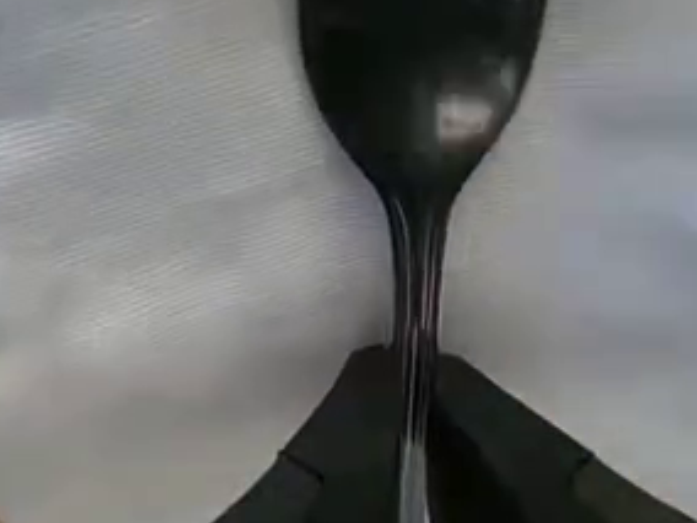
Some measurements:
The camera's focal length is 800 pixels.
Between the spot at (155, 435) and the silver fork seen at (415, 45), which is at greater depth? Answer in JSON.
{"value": "spot at (155, 435)"}

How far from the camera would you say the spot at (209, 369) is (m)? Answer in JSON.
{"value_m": 0.104}

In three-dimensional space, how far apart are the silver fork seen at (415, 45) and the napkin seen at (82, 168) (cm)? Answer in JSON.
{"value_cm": 4.0}

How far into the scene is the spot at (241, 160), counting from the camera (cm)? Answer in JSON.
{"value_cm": 9.2}

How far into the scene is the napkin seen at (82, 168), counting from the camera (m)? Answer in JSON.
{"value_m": 0.090}

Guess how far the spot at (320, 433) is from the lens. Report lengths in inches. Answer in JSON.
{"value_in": 3.0}

